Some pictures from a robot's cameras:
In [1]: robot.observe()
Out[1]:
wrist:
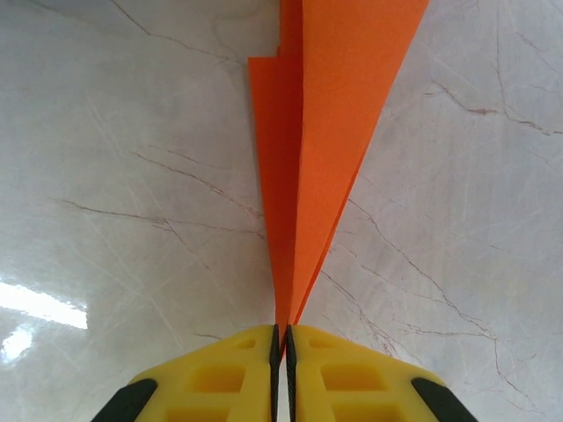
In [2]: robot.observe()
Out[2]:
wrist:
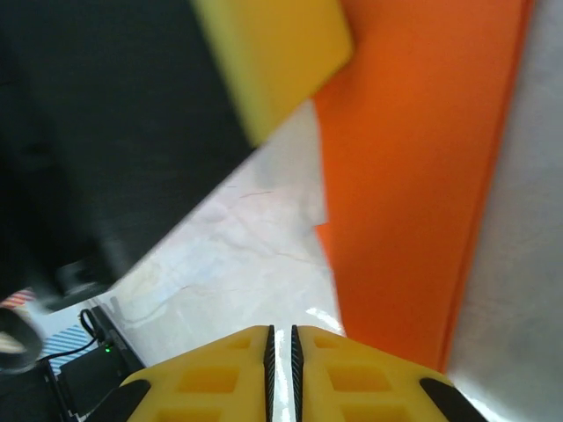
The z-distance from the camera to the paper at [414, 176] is 7.9 centimetres.
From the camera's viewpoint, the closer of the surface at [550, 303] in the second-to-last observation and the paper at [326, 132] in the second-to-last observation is the paper at [326, 132] in the second-to-last observation.
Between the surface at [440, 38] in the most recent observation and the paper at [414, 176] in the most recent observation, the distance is 2.8 centimetres.
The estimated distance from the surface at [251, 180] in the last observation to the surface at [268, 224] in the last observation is 1.8 centimetres.
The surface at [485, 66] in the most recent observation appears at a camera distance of 6.3 centimetres.
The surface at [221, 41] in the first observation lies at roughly 9.6 centimetres from the camera.
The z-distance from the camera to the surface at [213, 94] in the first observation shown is 9.7 centimetres.
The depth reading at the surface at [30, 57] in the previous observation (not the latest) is 8.4 centimetres.
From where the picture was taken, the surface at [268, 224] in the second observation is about 12.7 centimetres away.
